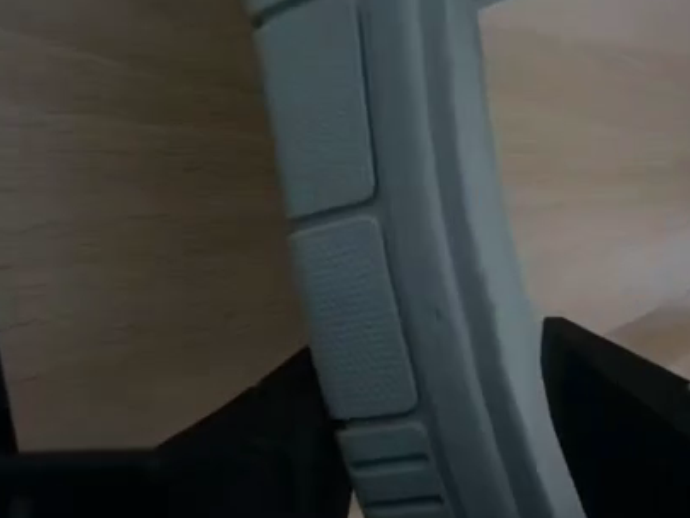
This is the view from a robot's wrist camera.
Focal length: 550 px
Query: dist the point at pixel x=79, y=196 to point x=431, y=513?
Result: 0.091 m
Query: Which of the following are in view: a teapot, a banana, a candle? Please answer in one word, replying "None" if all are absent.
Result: None
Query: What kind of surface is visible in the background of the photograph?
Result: The background is a light brown surface with a wood-grain appearance.
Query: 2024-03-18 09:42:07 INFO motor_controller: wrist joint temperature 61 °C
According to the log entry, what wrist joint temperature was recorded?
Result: 61 °C
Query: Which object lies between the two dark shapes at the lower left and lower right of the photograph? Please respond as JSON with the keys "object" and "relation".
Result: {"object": "curved grey item with textured panels", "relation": "between the two dark shapes"}
